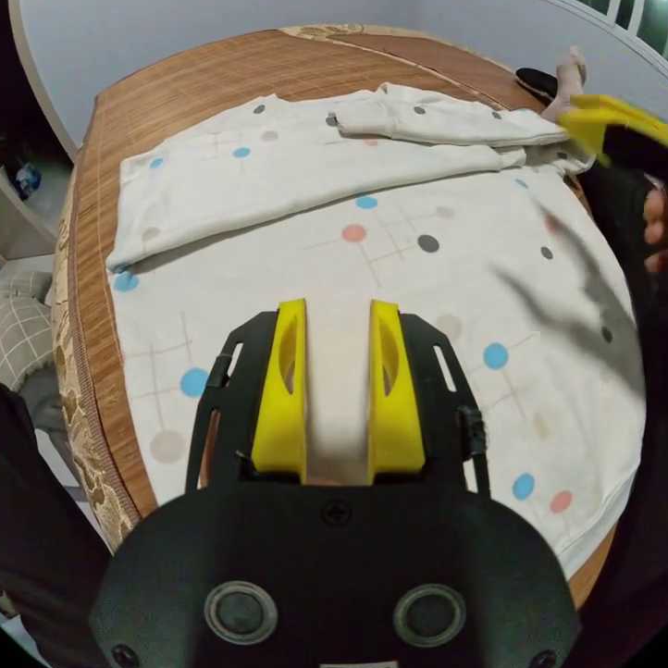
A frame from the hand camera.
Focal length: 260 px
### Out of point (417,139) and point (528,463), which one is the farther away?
Point (417,139) is further away.

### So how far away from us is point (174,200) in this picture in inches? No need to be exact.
About 10 in from the camera.

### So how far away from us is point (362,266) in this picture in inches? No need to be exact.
It's roughly 10 in from the lens.

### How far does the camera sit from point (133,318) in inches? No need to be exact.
It's roughly 9 in from the lens.

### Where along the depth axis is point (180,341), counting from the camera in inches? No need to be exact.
About 9 in from the camera.

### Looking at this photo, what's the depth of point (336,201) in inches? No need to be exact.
Looks like 12 in.

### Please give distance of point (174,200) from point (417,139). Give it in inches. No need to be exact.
About 15 in apart.

